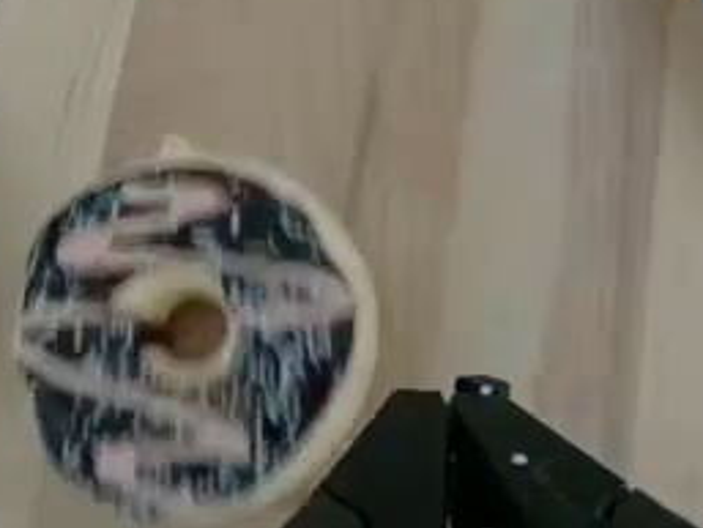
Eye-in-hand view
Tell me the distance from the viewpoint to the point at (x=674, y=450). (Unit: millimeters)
Approx. 197 mm
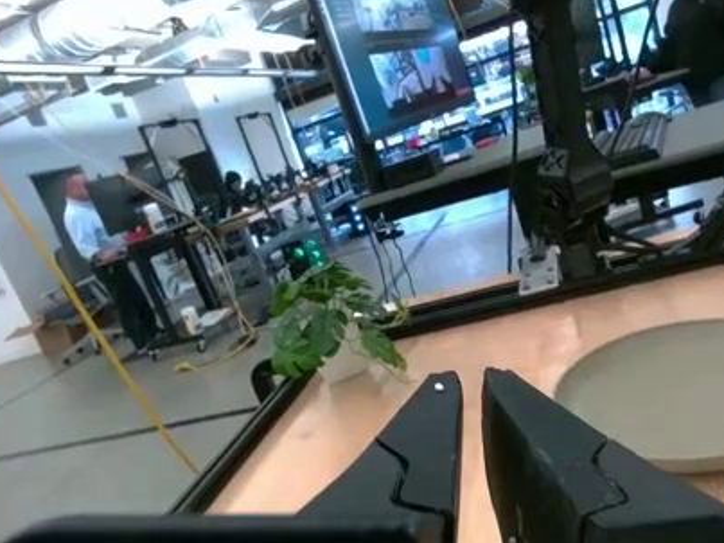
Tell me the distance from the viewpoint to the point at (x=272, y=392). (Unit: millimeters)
Approx. 710 mm
